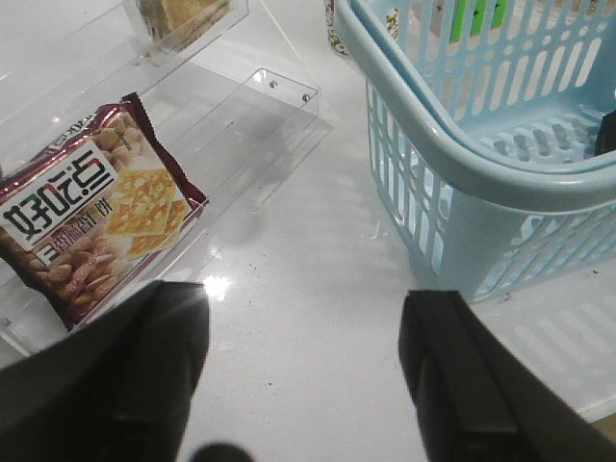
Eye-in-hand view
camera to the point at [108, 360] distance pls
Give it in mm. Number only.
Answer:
80
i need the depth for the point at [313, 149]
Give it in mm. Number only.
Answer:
488
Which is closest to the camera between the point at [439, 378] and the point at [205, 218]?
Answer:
point at [439, 378]
